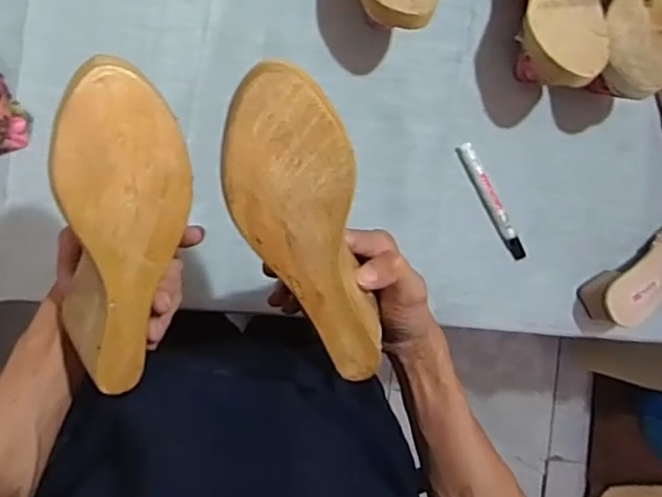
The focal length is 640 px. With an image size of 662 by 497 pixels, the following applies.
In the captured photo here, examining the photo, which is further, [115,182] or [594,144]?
[594,144]

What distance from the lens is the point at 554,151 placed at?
31.16 inches

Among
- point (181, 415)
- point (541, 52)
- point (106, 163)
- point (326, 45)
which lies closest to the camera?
point (106, 163)

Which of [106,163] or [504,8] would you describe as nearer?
[106,163]

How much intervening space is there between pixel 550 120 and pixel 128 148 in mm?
576

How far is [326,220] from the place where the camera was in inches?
15.82

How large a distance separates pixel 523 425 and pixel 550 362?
17.7 centimetres

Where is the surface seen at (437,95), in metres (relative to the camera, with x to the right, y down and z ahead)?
(0.125, -0.181, 0.754)

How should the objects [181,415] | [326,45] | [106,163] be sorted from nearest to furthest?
[106,163], [181,415], [326,45]

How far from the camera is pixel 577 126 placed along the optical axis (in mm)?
791

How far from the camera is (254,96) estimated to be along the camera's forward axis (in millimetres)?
370

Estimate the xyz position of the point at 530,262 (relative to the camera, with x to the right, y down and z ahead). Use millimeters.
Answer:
(239, 15, 784)

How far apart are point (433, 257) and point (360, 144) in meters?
0.159

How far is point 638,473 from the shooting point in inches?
64.58

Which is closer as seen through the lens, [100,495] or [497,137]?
[100,495]

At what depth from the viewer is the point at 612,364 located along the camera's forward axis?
161.1 cm

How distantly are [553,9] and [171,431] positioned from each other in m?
0.557

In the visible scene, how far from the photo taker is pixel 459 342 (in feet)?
5.198

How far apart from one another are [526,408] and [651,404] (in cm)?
29.2

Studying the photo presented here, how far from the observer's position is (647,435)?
1636 mm

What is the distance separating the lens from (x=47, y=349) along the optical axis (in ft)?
1.620

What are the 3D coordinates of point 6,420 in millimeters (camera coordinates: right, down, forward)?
(-234, 123, 462)

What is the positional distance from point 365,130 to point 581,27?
252mm
